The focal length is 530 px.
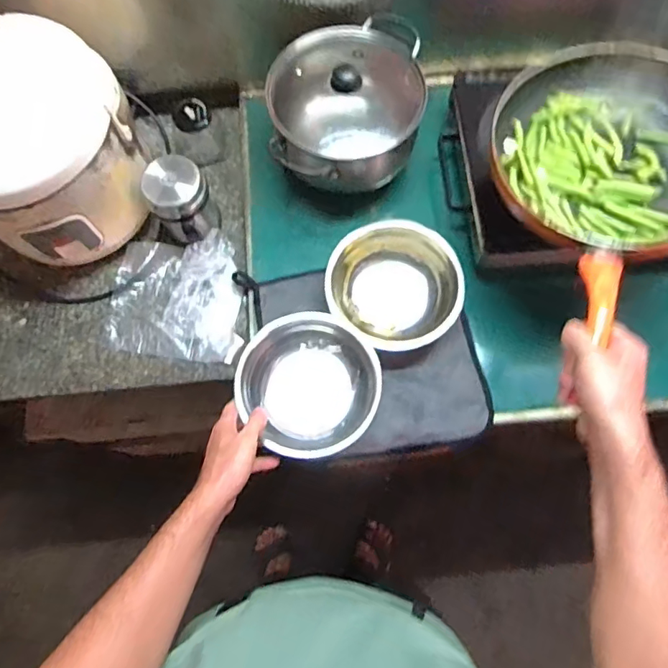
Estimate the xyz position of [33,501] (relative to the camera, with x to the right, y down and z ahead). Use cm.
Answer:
(-92.2, 51.4, 161.4)

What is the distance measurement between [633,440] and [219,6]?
2.650 feet

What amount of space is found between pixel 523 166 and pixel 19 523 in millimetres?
1722

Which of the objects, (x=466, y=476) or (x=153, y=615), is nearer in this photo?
(x=153, y=615)

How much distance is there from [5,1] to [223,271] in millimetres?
473

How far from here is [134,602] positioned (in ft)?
1.58

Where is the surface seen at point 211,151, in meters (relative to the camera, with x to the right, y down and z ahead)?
(-0.202, -0.302, 0.869)

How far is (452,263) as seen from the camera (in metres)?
0.73

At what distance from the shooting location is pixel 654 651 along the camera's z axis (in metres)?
0.38

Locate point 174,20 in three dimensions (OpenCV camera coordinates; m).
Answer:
(-0.243, -0.480, 0.805)

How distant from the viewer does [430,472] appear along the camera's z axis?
4.853 feet

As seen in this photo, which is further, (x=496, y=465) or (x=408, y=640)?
(x=496, y=465)

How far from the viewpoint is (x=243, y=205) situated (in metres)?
0.84

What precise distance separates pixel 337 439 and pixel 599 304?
353mm

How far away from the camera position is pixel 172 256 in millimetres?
820

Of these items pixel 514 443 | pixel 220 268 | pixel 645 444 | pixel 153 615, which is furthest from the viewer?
pixel 514 443

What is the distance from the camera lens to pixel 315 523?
150.2 centimetres

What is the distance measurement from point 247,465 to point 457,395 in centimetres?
30.6

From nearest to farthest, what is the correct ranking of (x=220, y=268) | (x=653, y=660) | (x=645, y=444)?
(x=653, y=660), (x=645, y=444), (x=220, y=268)

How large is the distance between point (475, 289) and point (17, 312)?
0.73m

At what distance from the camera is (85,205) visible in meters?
0.71

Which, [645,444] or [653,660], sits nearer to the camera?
[653,660]

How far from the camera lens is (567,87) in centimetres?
69.1
